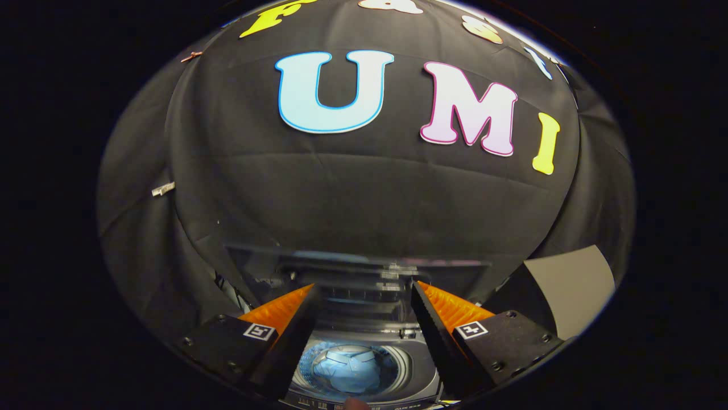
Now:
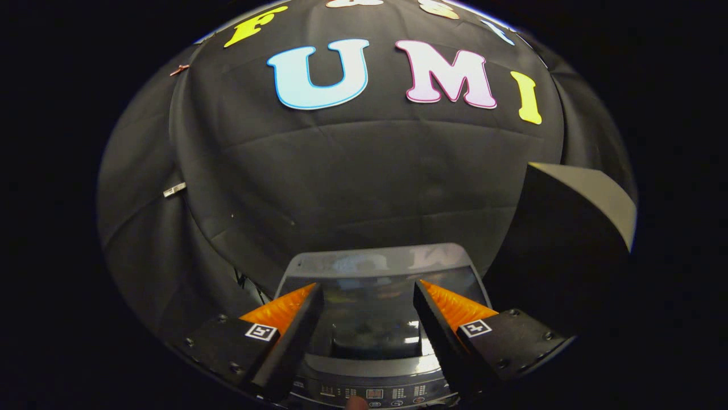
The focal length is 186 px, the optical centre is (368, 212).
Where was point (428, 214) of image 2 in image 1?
[412, 254]
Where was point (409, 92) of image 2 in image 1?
[424, 129]
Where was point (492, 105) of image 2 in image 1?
[508, 152]
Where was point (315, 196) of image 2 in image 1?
[303, 223]
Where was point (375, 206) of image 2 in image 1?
[360, 242]
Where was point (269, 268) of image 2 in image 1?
[250, 276]
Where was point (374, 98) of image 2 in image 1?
[384, 130]
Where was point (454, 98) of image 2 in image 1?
[470, 141]
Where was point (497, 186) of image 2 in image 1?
[488, 234]
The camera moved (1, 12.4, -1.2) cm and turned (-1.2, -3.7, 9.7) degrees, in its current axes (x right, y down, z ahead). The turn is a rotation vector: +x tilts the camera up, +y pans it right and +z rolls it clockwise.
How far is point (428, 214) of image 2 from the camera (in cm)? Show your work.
Same point in image 1: (412, 254)
Lens distortion: too large to triangulate
Estimated depth ≈ 66.8 cm
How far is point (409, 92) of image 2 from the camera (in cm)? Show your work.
Same point in image 1: (424, 129)
Lens distortion: too large to triangulate
Estimated depth ≈ 44.7 cm
